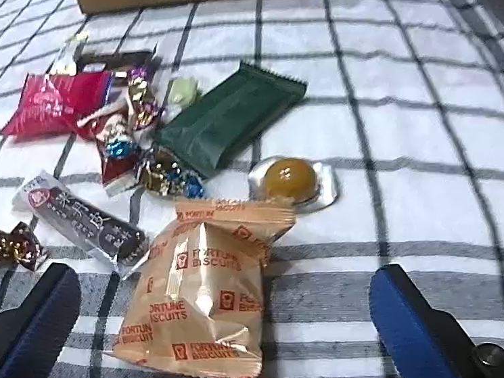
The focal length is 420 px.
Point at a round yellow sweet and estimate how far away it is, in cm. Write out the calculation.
Pixel: (291, 176)
Edges: (263, 176), (317, 182)
Apparent size = √((317 - 263)² + (182 - 176)²) = 54 px
Real size ≈ 2.7 cm
Distance = focal length × real size / apparent size = 420 × 2.7 / 54 = 21.0 cm
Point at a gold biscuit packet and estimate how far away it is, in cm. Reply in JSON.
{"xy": [193, 317], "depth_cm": 13.7}
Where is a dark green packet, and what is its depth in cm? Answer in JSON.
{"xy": [254, 97], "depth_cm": 25.2}
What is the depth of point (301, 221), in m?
0.198
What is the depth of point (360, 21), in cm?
32.0
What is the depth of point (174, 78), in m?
0.295
